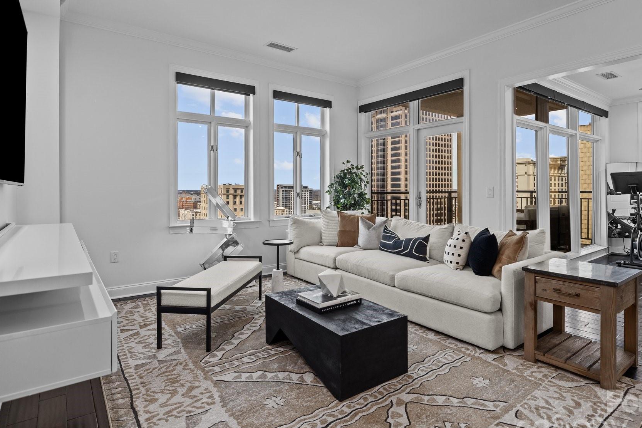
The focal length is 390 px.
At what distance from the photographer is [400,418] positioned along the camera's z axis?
1914 millimetres

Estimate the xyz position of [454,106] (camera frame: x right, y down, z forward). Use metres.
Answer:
(1.69, -1.37, 4.77)

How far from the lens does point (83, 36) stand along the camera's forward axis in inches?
153

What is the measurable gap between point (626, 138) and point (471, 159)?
4277mm

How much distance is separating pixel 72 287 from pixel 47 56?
3.26 meters

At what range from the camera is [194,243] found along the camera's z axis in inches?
183

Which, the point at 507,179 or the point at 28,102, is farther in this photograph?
the point at 507,179

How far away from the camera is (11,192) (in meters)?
2.97

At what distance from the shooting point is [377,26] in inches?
158

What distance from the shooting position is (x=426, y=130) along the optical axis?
5.20 m

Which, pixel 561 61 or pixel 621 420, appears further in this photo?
pixel 561 61

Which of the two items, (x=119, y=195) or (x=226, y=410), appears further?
(x=119, y=195)

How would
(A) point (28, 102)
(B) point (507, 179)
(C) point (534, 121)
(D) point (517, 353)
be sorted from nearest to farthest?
1. (D) point (517, 353)
2. (A) point (28, 102)
3. (B) point (507, 179)
4. (C) point (534, 121)

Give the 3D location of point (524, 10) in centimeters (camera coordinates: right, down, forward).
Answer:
(195, -195, 354)

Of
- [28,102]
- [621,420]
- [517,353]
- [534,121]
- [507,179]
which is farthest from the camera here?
[534,121]

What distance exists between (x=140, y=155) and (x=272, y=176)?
1600 mm

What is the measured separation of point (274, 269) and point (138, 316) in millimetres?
2041

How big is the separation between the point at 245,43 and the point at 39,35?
1976 millimetres

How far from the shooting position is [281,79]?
5.24 meters

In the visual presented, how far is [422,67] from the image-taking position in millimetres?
4957

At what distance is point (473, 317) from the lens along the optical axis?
2.68m

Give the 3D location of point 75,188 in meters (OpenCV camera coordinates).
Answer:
(-2.40, -0.26, 3.91)

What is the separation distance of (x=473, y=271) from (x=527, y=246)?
17.2 inches
